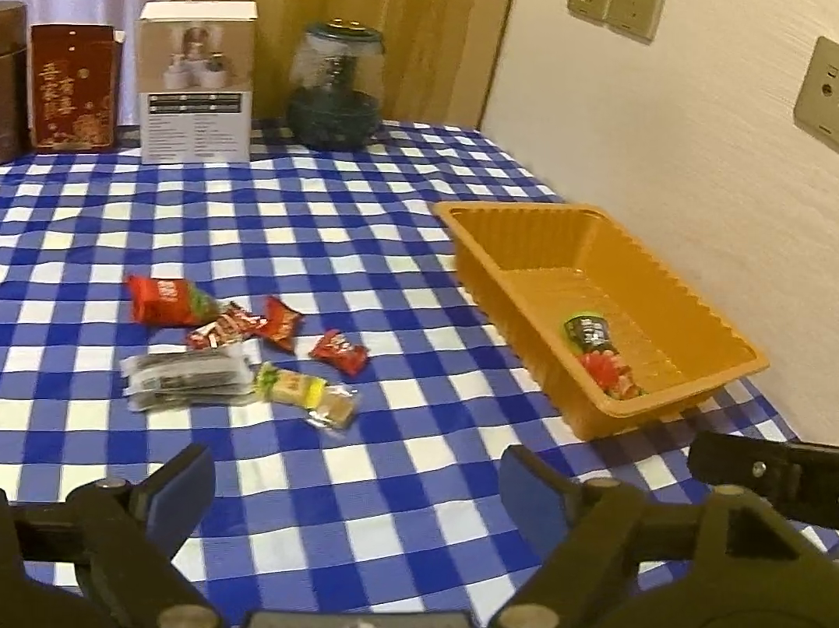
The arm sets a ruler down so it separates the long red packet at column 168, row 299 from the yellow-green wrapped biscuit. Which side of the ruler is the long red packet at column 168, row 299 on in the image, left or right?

left

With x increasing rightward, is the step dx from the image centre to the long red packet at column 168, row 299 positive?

no

